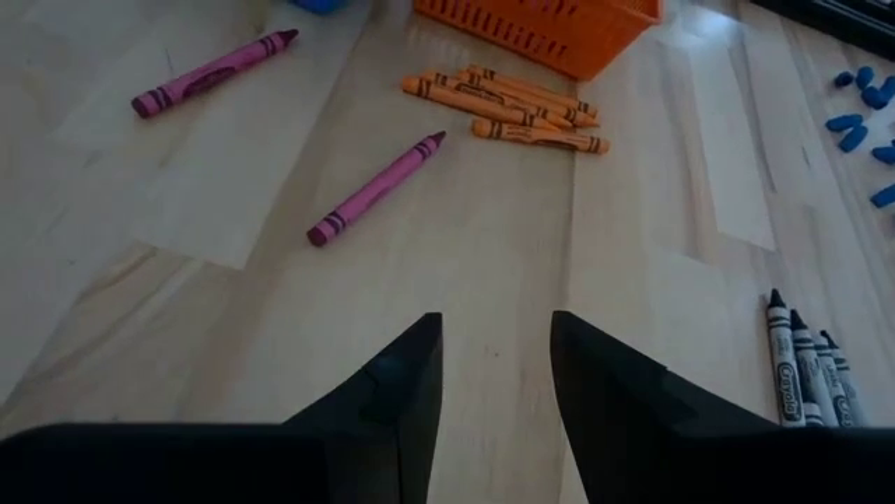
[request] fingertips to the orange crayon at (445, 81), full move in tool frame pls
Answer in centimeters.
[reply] Left 1.4 centimeters; up 5.6 centimeters; forward 17.6 centimeters
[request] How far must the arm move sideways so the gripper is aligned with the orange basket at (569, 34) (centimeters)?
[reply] Right 5.9 centimeters
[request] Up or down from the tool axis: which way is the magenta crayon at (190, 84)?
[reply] Up
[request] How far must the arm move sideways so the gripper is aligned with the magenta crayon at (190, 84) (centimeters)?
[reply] Left 13.0 centimeters
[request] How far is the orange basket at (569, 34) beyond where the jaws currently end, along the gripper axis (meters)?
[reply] 0.202 meters
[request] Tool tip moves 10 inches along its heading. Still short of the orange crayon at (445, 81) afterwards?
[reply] No
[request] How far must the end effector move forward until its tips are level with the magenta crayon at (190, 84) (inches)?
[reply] 4.9 inches
